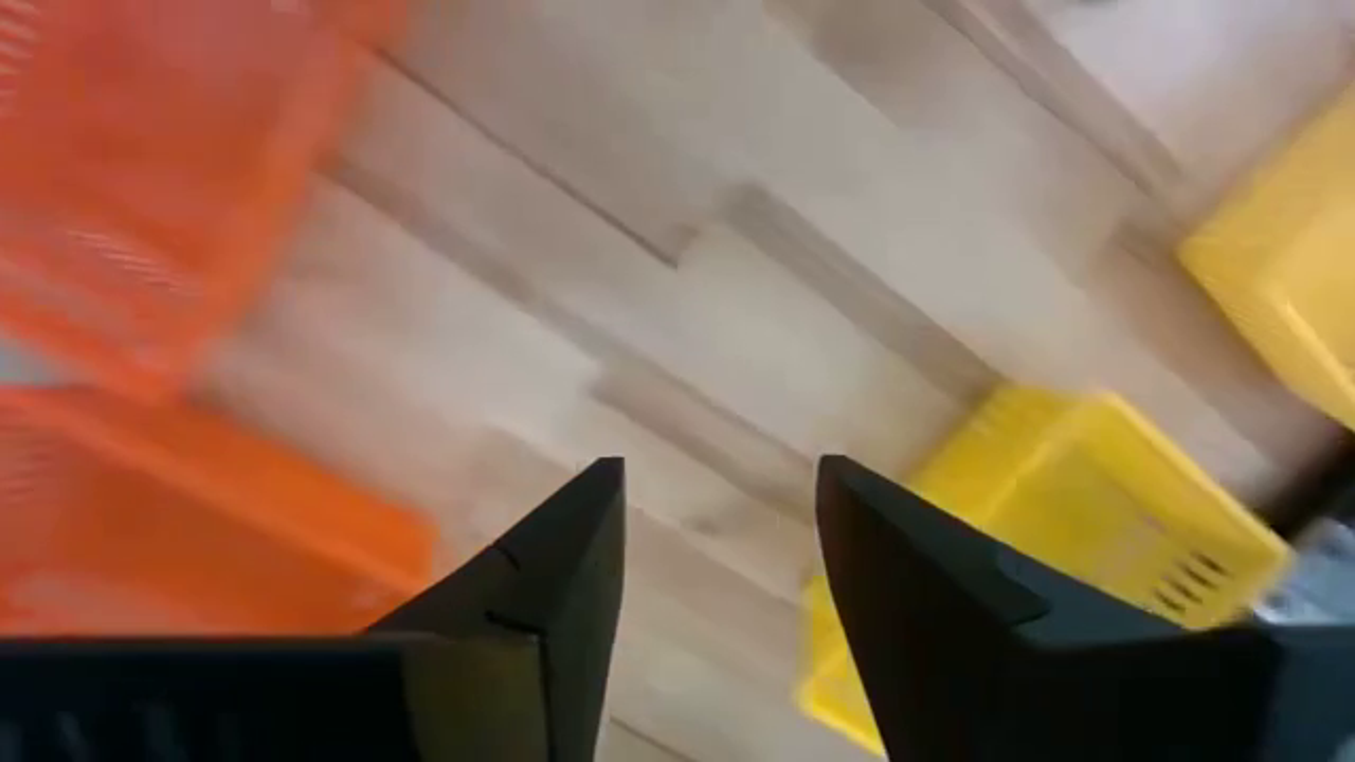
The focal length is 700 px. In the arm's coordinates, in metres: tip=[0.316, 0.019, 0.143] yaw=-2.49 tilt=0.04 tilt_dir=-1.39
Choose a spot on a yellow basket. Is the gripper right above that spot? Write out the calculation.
Yellow basket: at (1061, 473)
Going straight down, the gripper lands at: (694, 295)
Offset right in the image ≈ 0.157 m
Offset up in the image ≈ -0.077 m
Image right, in the arm's axes = (cos(yaw), sin(yaw)) = (cos(-2.49), sin(-2.49)) = (-0.795, -0.606)
Image up, in the arm's axes = (-sin(yaw), cos(yaw)) = (0.606, -0.795)
Move = offset right · image right + offset up · image up = 0.157 · (-0.795, -0.606) + (-0.077) · (0.606, -0.795) = (-0.171, -0.034) m
New position = tip + move = (0.316, 0.019) + (-0.171, -0.034) = (0.145, -0.015) m
Length of the move = √((-0.171)² + (-0.034)²) = 0.174 m
Lined up (within 0.02 m)? 0.174 ≥ 0.02, so no
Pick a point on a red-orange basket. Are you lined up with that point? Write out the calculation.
Red-orange basket: at (176, 98)
Going straight down, the gripper lands at: (694, 295)
Offset right in the image ≈ -0.172 m
Offset up in the image ≈ 0.068 m
Image right, in the arm's axes = (cos(yaw), sin(yaw)) = (cos(-2.49), sin(-2.49)) = (-0.795, -0.606)
Image up, in the arm's axes = (-sin(yaw), cos(yaw)) = (0.606, -0.795)
Move = offset right · image right + offset up · image up = -0.172 · (-0.795, -0.606) + 0.068 · (0.606, -0.795) = (0.178, 0.050) m
New position = tip + move = (0.316, 0.019) + (0.178, 0.050) = (0.494, 0.069) m
Length of the move = √(0.178² + 0.050²) = 0.185 m
Lined up (within 0.02 m)? 0.185 ≥ 0.02, so no
